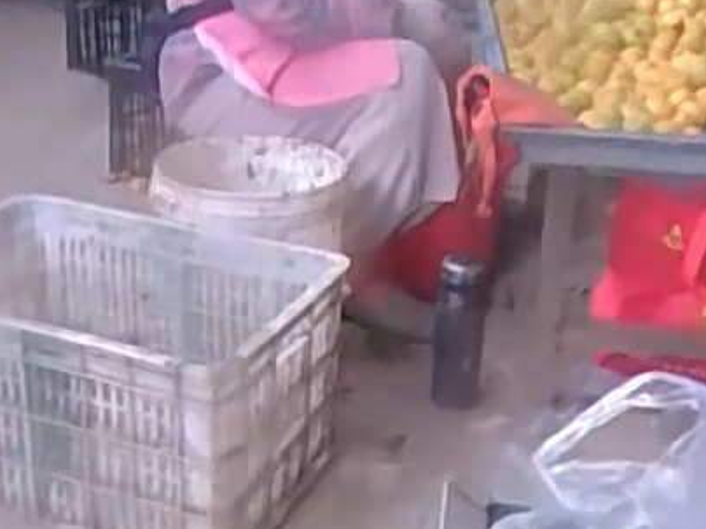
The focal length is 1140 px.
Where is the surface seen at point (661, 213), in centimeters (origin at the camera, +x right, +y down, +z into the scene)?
(47.2, -7.8, 173.9)

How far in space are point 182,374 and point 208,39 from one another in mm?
1484

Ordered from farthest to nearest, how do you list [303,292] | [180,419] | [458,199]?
[458,199] > [303,292] > [180,419]

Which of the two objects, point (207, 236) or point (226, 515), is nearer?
point (226, 515)

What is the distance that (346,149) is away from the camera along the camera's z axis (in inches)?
84.72

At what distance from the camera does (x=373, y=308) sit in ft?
7.446

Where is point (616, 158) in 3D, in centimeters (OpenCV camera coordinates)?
(39.3, -16.0, 169.8)

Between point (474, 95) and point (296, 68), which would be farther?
point (296, 68)

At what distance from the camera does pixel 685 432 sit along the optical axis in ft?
2.100

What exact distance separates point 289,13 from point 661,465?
1667 mm

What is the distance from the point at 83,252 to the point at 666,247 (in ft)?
2.927

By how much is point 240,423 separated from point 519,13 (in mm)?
1641

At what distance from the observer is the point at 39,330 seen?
127.8cm

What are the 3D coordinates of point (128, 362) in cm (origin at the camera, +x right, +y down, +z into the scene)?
(-24.4, 10.6, 124.3)

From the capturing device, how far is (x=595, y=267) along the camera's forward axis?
6.415 ft

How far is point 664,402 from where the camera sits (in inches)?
26.29

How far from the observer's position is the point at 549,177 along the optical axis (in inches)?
69.52

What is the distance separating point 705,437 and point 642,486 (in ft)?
0.147

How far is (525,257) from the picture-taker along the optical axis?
2.005 metres

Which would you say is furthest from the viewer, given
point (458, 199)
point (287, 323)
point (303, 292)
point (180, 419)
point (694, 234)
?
point (458, 199)

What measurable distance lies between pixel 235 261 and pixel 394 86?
23.92 inches

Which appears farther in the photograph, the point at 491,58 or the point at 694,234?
the point at 491,58

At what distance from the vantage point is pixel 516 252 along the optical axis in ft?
6.606
